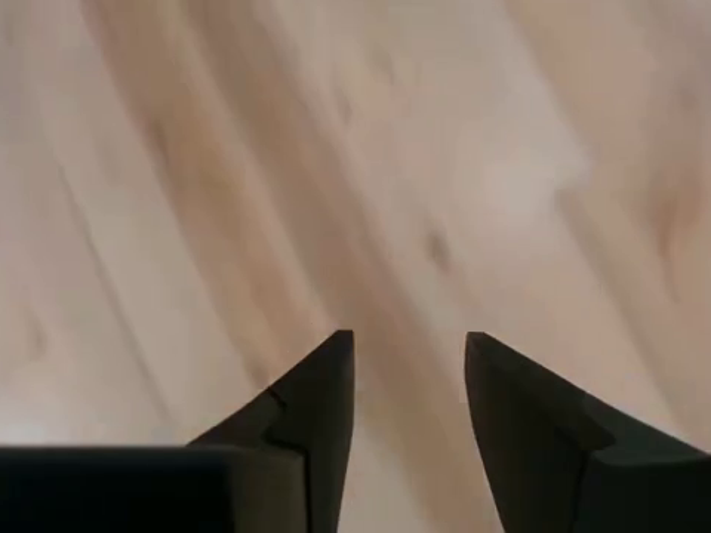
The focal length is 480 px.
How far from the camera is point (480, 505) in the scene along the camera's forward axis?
7.91 inches

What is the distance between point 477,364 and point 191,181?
0.179 metres

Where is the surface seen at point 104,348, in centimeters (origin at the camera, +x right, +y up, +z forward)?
(-12.1, -4.0, 23.2)

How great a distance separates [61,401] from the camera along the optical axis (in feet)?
0.767

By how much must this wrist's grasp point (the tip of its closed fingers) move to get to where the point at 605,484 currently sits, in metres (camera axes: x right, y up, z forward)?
(0.016, -0.006, -0.055)

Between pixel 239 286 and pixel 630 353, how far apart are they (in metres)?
0.171

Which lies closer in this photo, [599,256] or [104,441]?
[599,256]

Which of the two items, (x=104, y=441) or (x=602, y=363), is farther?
(x=104, y=441)

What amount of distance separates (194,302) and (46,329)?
0.079 m

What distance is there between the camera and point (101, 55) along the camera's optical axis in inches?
9.40

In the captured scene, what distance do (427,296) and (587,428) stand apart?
146mm

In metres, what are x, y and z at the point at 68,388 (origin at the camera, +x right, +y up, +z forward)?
(-0.139, -0.059, 0.234)

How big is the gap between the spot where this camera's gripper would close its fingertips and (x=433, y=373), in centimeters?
10.4

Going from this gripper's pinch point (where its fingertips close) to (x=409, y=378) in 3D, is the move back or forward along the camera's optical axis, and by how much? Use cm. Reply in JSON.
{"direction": "forward", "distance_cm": 9.9}

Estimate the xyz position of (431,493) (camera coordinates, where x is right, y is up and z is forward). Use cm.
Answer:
(3.3, -9.8, 20.4)

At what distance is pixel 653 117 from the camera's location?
19.7 centimetres

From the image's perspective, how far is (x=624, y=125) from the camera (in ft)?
0.651

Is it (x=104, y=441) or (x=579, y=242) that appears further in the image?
(x=104, y=441)

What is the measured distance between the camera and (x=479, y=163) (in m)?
0.207

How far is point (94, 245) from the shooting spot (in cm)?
23.5

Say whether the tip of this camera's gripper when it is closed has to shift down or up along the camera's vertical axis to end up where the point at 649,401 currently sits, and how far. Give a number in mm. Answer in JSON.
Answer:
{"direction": "down", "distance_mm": 36}

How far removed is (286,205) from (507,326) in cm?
11.1

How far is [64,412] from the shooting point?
0.233 metres

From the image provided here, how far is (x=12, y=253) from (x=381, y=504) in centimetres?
21.7

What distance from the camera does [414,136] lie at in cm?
21.2
